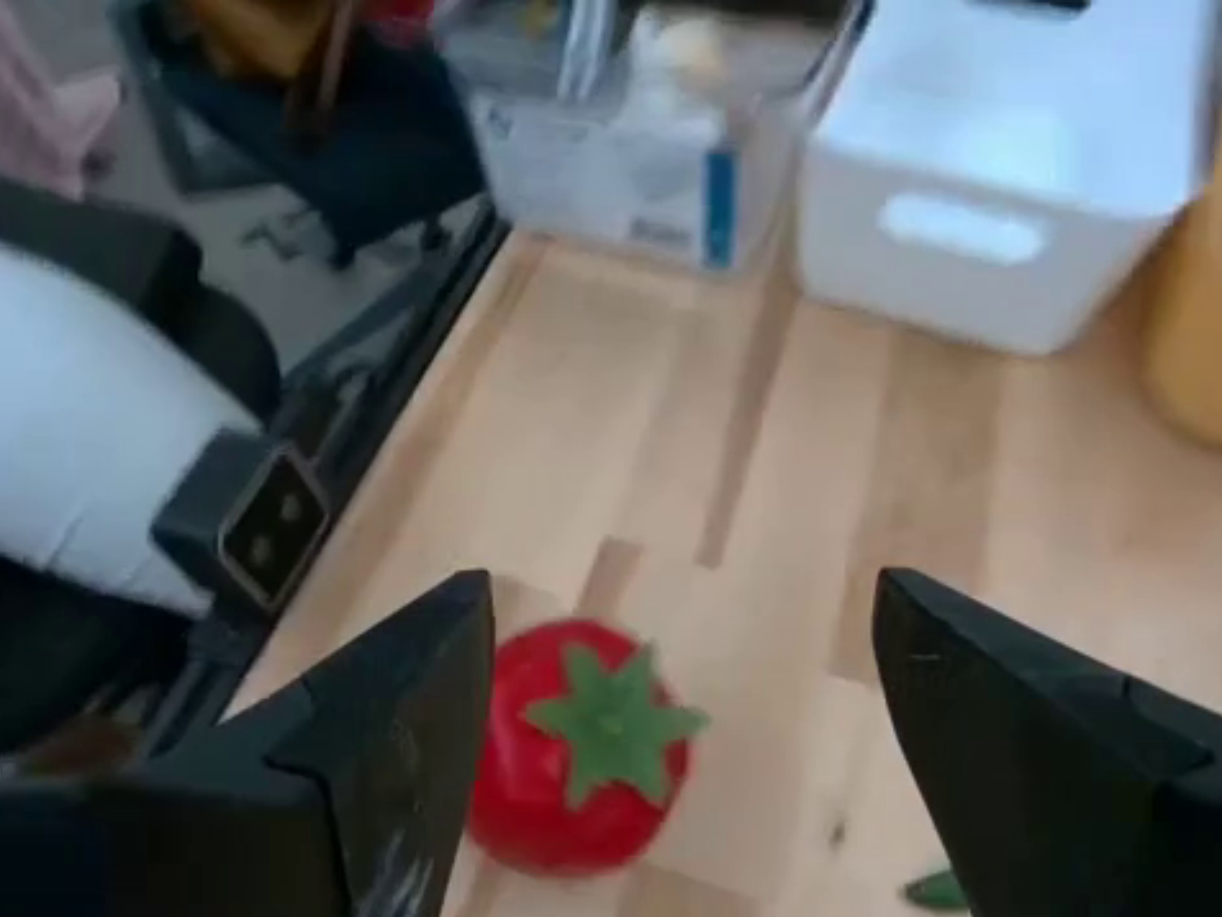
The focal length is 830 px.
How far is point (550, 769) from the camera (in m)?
0.199
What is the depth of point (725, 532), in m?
0.308
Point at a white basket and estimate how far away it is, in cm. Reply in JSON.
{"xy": [1005, 142], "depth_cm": 43.5}
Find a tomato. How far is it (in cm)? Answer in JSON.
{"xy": [584, 766], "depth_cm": 20.0}
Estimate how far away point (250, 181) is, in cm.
105.9
